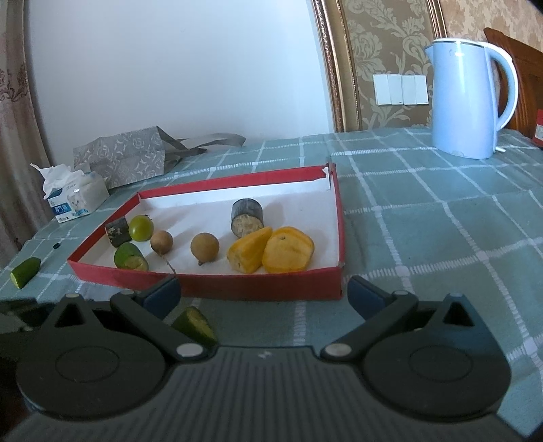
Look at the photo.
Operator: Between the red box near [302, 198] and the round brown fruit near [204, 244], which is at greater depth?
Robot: red box
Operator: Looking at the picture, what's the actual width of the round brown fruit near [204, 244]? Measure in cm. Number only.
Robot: 3.0
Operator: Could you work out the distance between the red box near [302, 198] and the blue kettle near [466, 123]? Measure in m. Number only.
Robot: 0.365
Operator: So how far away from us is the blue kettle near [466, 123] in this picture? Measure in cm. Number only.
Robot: 33.9
